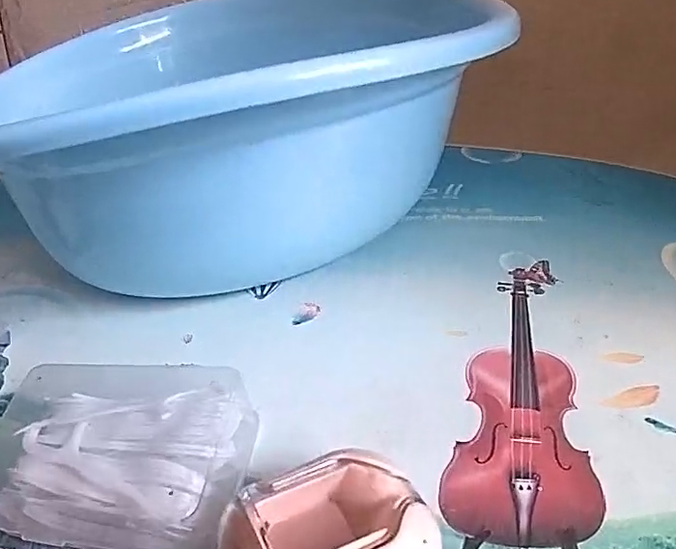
Out of the spot at (59, 143) and the spot at (524, 103), which one is the farther away?
1. the spot at (59, 143)
2. the spot at (524, 103)

2

Who's farther from the camera here, the spot at (483, 111) or the spot at (526, 343)?
1. the spot at (483, 111)
2. the spot at (526, 343)

1

What is the distance between the camera and the spot at (352, 367)?
1. 87.5 cm
2. 9.4 cm
3. 19.8 cm
4. 41.6 cm

3

What's the z-distance of the spot at (557, 477) from the camera?
1. 15.1 cm
2. 8.3 cm
3. 50.8 cm
4. 27.7 cm

1

does the spot at (622, 230) exceed 20 cm in distance from the camera
1. No
2. Yes

2

what is distance between the spot at (557, 477) and the spot at (483, 111)
1. 45.9 cm
2. 65.6 cm

2

